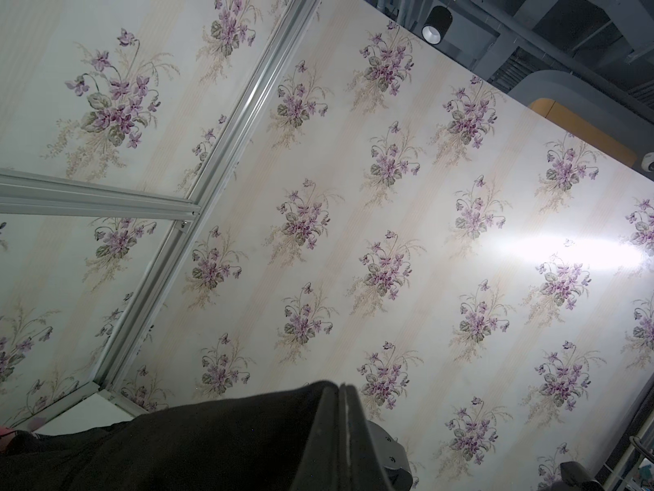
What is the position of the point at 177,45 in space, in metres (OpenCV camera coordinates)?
(-0.212, -0.267, 0.401)

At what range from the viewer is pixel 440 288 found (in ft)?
1.98

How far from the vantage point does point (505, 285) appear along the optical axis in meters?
0.59

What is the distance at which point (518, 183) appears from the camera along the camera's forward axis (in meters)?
0.58

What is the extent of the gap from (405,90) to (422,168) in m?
0.16

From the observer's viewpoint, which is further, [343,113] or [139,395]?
[139,395]

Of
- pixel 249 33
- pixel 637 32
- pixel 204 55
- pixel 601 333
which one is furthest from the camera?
pixel 637 32

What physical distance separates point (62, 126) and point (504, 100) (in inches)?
29.50

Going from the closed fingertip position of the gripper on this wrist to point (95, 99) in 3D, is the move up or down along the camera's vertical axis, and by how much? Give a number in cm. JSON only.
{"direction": "up", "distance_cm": 21.6}

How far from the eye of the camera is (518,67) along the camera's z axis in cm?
213.4

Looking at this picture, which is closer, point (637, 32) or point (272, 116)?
point (272, 116)

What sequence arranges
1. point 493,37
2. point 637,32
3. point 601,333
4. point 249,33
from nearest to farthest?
point 249,33
point 601,333
point 637,32
point 493,37

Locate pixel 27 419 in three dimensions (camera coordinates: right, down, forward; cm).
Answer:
(-50.1, 27.3, 49.3)

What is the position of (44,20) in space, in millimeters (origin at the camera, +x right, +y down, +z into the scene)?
(-268, -201, 274)

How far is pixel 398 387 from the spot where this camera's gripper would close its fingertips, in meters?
0.60

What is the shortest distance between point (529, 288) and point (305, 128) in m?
0.59

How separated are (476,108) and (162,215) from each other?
65.6cm

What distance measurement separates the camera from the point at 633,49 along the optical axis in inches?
59.68

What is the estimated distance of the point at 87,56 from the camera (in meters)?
0.32

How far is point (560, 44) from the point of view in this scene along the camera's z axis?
188.1 centimetres

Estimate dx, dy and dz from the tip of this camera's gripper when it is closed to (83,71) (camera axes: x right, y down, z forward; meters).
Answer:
(-0.278, -0.233, 0.228)

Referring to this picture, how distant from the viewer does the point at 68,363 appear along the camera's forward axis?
53.5 centimetres

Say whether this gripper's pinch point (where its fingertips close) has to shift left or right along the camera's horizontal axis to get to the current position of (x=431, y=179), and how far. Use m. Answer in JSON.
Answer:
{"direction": "right", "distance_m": 0.227}

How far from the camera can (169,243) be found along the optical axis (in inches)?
23.51

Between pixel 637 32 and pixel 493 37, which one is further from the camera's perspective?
pixel 493 37

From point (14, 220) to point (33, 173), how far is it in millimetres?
86

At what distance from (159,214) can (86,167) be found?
0.369 ft
